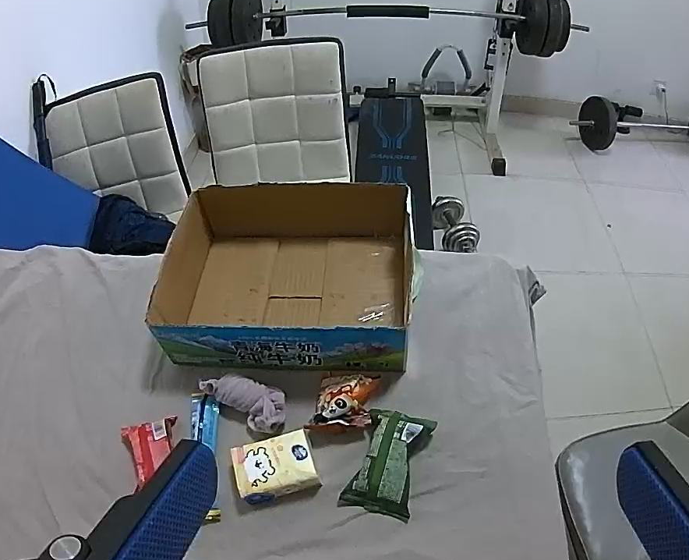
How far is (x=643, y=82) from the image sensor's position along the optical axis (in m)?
1.958

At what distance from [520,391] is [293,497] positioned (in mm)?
305

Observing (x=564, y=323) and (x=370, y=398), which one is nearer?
(x=370, y=398)

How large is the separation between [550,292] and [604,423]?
19.38 inches

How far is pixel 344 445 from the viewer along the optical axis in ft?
1.753

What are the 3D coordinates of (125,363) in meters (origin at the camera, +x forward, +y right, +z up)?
(0.629, -0.317, -0.112)

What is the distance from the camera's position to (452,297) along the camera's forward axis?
26.13 inches

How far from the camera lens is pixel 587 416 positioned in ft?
3.931

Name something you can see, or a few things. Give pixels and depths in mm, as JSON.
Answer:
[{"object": "green pack", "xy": [387, 464], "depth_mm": 513}, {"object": "red pack", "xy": [148, 448], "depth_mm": 541}, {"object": "yellow tissue pack", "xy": [273, 464], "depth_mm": 512}, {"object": "blue stick pack", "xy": [204, 417], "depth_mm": 558}, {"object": "grey-clothed table", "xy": [31, 339], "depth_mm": 664}, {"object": "panda snack bag", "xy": [343, 402], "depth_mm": 560}]

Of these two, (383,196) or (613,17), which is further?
(613,17)

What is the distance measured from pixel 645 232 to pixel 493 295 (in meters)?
1.424

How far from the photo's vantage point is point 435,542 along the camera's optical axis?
45.0 cm

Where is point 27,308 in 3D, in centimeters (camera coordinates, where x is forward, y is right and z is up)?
(70.4, -55.8, -4.0)

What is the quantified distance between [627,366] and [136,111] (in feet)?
5.196

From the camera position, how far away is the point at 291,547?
0.459 metres

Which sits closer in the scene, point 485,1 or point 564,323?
point 564,323

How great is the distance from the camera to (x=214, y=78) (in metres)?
1.107

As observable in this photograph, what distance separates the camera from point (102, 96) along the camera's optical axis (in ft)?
3.435
